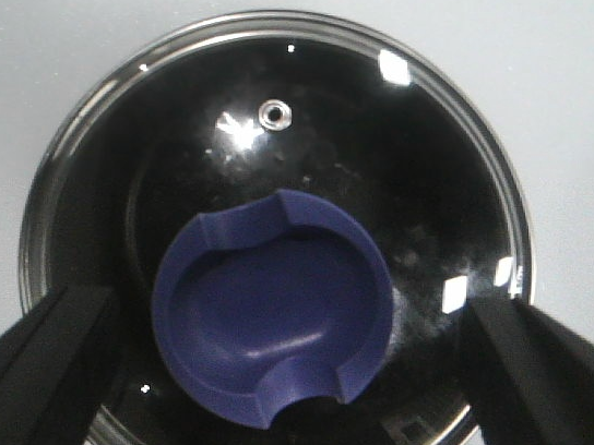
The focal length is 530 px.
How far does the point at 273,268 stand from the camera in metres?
0.14

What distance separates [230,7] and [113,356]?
0.654 ft

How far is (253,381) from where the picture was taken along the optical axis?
0.14 meters

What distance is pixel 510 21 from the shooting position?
0.845 feet

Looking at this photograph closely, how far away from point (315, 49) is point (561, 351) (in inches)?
4.68

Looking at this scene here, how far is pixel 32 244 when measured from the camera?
0.18 meters

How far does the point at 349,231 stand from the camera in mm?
132

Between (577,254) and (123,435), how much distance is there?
224 millimetres

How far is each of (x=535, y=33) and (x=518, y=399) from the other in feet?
0.74

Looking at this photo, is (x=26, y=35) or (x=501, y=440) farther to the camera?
(x=26, y=35)

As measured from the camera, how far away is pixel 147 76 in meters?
0.17

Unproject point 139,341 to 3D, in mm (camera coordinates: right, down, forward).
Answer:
(-54, 40, 183)

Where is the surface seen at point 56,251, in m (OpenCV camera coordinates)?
(-0.082, 0.010, 0.181)

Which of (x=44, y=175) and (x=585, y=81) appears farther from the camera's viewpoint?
(x=585, y=81)

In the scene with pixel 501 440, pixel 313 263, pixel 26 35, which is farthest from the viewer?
pixel 26 35

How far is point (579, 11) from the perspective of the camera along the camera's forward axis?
0.846 ft

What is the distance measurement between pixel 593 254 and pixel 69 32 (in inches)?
11.00

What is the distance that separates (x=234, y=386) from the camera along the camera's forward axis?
0.14 m

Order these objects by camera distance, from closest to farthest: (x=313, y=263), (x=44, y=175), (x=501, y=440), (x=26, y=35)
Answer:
(x=501, y=440) → (x=313, y=263) → (x=44, y=175) → (x=26, y=35)

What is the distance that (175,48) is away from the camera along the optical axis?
170mm

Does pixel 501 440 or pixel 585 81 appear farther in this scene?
pixel 585 81

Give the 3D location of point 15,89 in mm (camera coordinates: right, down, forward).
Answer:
(-137, -65, 258)

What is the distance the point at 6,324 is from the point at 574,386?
27.0 cm
